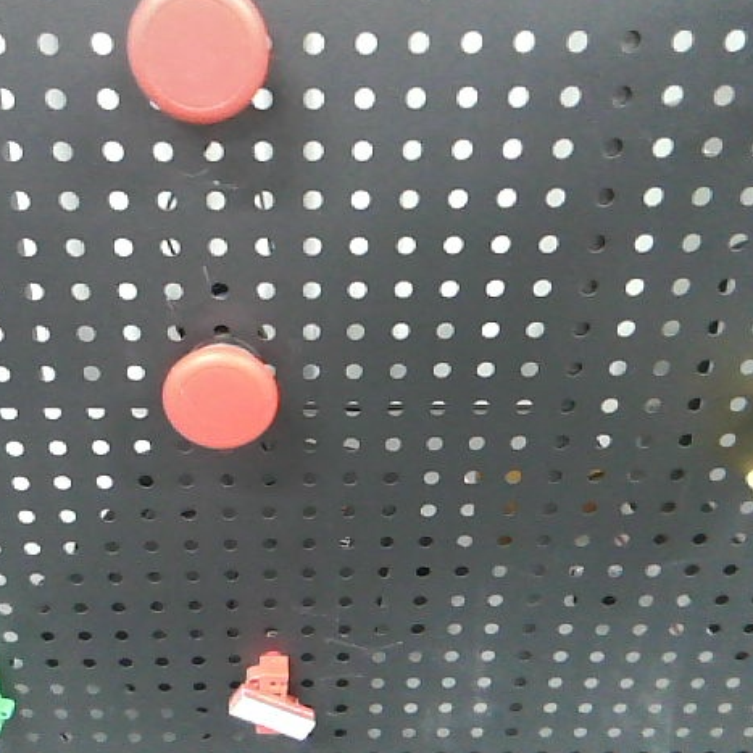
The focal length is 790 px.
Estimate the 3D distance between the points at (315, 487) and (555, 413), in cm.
9.5
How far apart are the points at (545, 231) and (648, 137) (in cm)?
4.2
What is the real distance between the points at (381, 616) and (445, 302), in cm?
14.6
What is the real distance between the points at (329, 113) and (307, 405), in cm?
10.4
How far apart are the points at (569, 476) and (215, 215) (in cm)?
17.0
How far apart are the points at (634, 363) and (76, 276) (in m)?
0.200
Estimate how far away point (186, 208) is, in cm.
25.9
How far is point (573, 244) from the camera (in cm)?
26.8
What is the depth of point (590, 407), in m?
0.296
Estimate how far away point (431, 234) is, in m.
0.263
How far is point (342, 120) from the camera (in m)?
0.248
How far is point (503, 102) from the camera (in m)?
0.247
